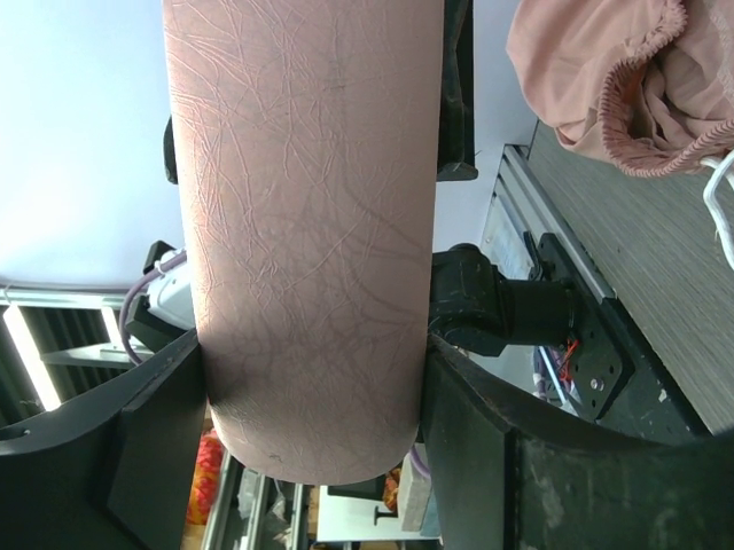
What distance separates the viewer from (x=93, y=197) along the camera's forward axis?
77.1 centimetres

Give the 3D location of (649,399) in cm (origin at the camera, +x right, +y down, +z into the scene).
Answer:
(20.0, 8.9, 37.0)

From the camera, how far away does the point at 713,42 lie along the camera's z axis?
1.044 feet

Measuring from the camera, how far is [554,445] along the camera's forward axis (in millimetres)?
65

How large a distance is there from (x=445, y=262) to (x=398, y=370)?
1.096 ft

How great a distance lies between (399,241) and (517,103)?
24.67 inches

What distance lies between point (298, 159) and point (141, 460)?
2.64 inches

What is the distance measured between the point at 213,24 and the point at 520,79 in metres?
0.458

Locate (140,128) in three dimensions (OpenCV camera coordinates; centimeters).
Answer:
(-33.2, -21.4, 69.9)

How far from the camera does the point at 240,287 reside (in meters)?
0.116

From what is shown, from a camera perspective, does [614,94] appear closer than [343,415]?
No

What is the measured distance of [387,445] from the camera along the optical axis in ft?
0.431

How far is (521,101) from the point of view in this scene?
2.199 feet

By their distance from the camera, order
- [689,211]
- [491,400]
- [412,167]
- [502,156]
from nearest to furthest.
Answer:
[491,400]
[412,167]
[689,211]
[502,156]

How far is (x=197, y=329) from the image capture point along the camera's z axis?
0.131 meters

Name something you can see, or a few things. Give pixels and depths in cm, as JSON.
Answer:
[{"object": "case", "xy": [305, 229], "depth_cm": 11.0}]

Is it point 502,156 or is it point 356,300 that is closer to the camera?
point 356,300

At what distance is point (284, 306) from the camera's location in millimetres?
116
